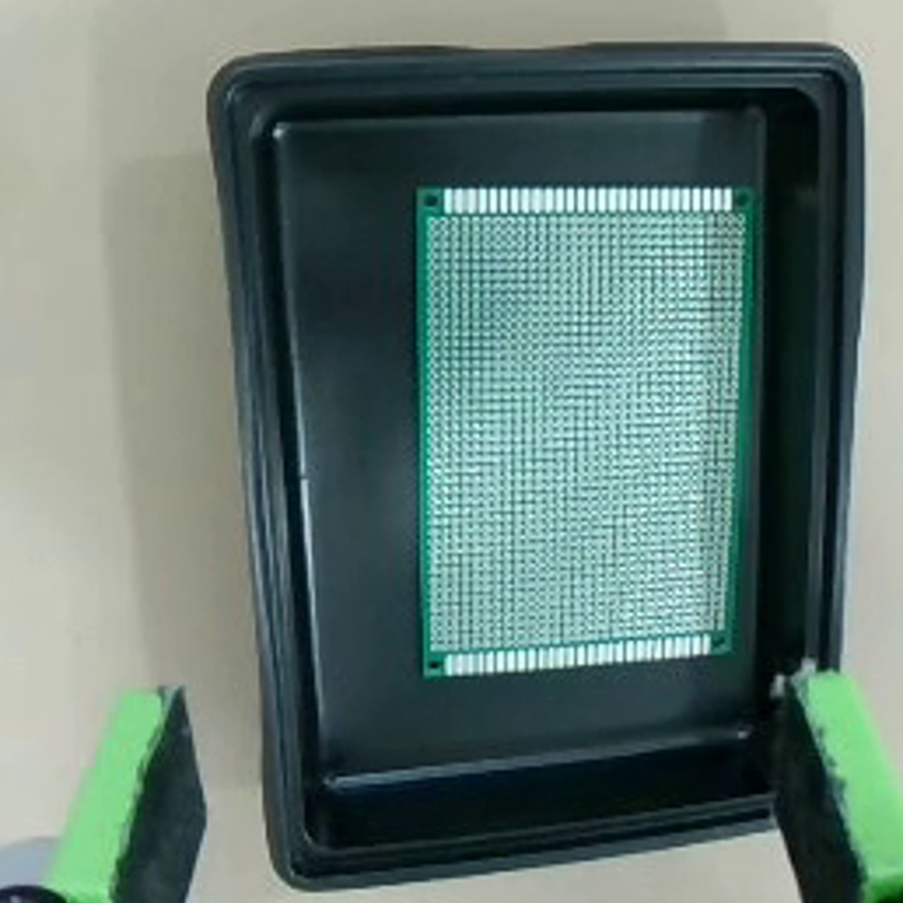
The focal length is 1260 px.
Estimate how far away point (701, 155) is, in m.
0.287
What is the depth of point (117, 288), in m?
0.276
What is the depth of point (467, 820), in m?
0.292
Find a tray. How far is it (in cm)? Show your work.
Location: (260, 533)
Edges: (246, 471), (851, 454)
Size in pixels = √((851 − 246)² + (471 − 454)²) = 605 px
Actual size ≈ 13.4 cm
Distance from the camera = focal length × actual size / size in pixels = 1260 × 13.4 / 605 = 27.9 cm
